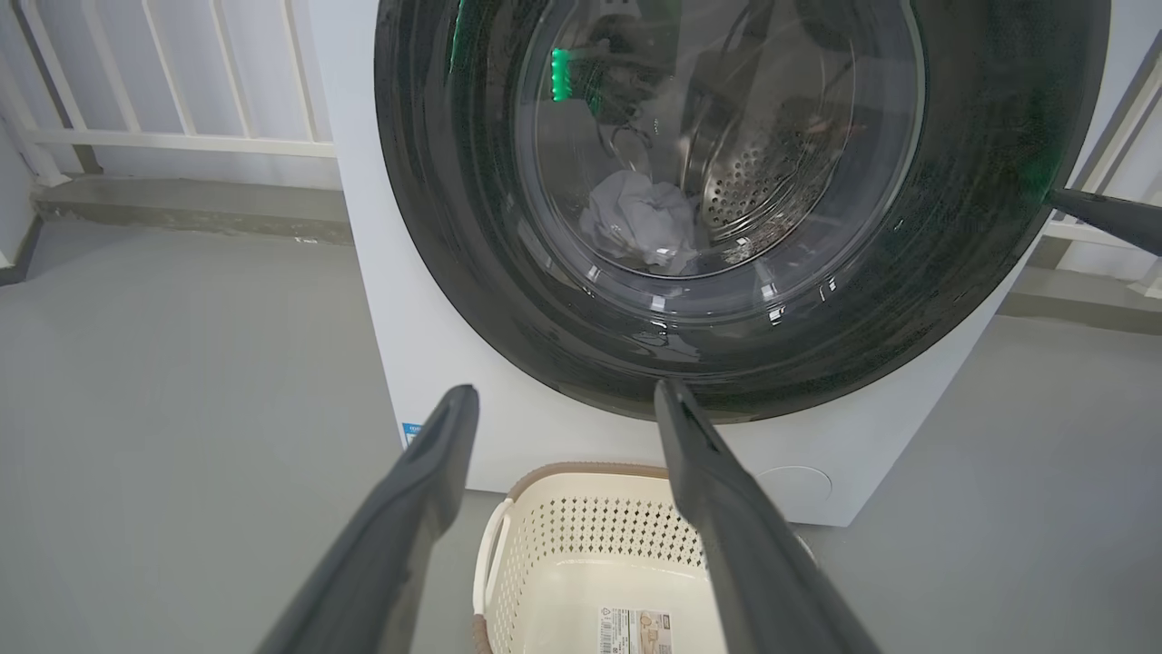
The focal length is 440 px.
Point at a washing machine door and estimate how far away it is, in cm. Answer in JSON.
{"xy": [435, 228], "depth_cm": 33.7}
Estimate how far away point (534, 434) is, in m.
0.500
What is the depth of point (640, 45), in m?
0.316
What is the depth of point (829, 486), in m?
0.504
